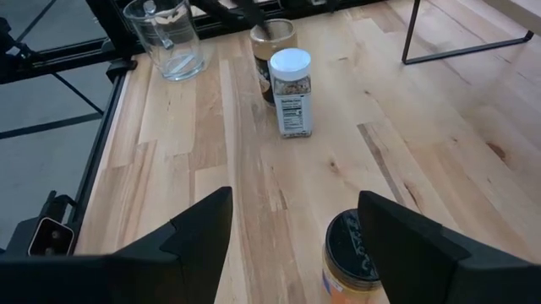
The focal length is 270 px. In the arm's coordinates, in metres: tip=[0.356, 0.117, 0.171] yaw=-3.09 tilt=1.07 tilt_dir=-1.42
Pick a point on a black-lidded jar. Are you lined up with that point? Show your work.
Black-lidded jar: at (351, 252)
Going straight down, the gripper lands at: (319, 303)
Offset right in the image: about 0.024 m
Offset up in the image: about 0.004 m
Image right, in the arm's axes = (cos(yaw), sin(yaw)) = (cos(-3.09), sin(-3.09)) = (-0.999, -0.052)
Image up, in the arm's axes = (-sin(yaw), cos(yaw)) = (0.052, -0.999)
Move = offset right * image right + offset up * image up = 0.024 * (-0.999, -0.052) + 0.004 * (0.052, -0.999) = (-0.024, -0.005) m
Goal = tip + move = (0.356, 0.117) + (-0.024, -0.005) = (0.332, 0.112) m
Length of the move = sqrt((-0.024)^2 + (-0.005)^2) = 0.025 m
Lined up (within 0.02 m)? 0.025 >= 0.02, so no
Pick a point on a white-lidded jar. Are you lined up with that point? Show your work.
White-lidded jar: at (291, 91)
Going straight down, the gripper lands at: (319, 303)
Offset right in the image: about -0.007 m
Offset up in the image: about 0.196 m
Image right, in the arm's axes = (cos(yaw), sin(yaw)) = (cos(-3.09), sin(-3.09)) = (-0.999, -0.052)
Image up, in the arm's axes = (-sin(yaw), cos(yaw)) = (0.052, -0.999)
Move = offset right * image right + offset up * image up = -0.007 * (-0.999, -0.052) + 0.196 * (0.052, -0.999) = (0.017, -0.195) m
Goal = tip + move = (0.356, 0.117) + (0.017, -0.195) = (0.373, -0.078) m
Length of the move = sqrt(0.017^2 + (-0.195)^2) = 0.196 m
Lined up (within 0.02 m)? 0.196 >= 0.02, so no
